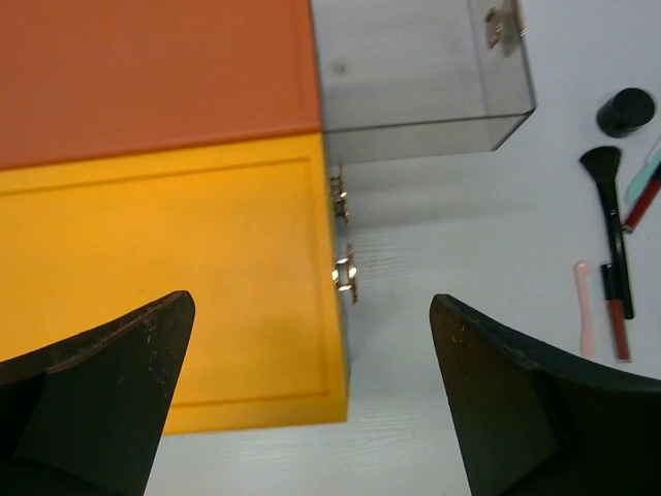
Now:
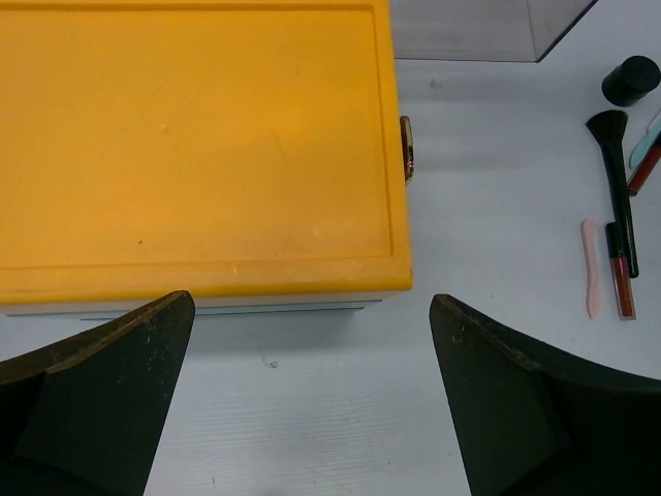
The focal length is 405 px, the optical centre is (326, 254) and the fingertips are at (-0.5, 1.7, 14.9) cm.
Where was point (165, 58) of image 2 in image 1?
[138, 224]
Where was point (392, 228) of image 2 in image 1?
[327, 363]
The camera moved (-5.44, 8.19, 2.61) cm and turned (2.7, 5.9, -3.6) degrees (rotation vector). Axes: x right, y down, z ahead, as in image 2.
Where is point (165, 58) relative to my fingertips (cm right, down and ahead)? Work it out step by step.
In image 1: (138, 224)
Lens distortion: small
Without the rotation = (138, 224) rotated by (-2.7, -5.9, 3.6) degrees = (87, 228)
Parallax in y = 228 − 58 = 170 px
Pixels from centre = 228 − 254 = -26 px
Depth = (focal length × move down − pixels from centre × move ahead) / parallax = (405 × 8.19 − (-26) × 2.61) / 170 = (3316.95 − (-67.86)) / 170 = 3384.81 / 170 = 19.9 cm
Right of the camera ≈ -8.0 cm
Down from the camera ≈ -9.8 cm
Offset = (right, down, depth) − fingertips = (-8.0, -9.8, 19.9) − (-0.5, 1.7, 14.9) = (-7.5, -11.5, 5.0) cm
Would the fingertips close on that exact spot? no
